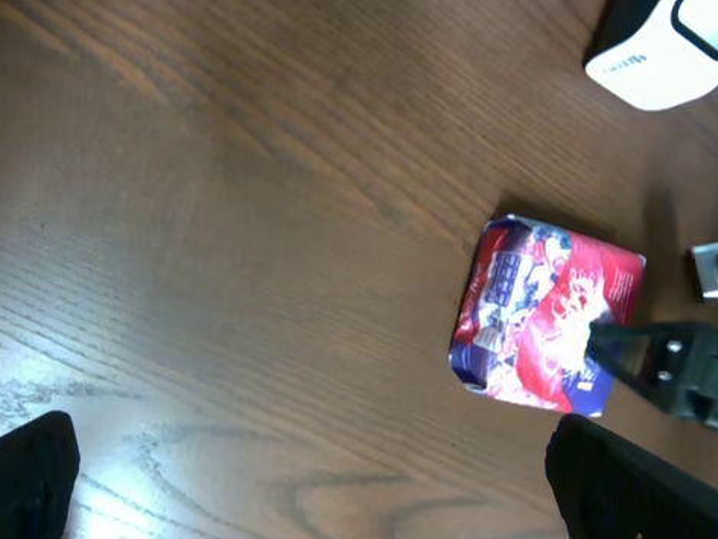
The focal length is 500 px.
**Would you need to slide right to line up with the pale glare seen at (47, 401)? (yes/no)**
No.

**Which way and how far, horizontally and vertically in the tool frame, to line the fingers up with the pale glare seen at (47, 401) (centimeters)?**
Go 16.4 centimeters to the left and 14.0 centimeters down.

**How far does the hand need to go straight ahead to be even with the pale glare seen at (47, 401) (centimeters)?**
16.9 centimeters in the pointing direction.

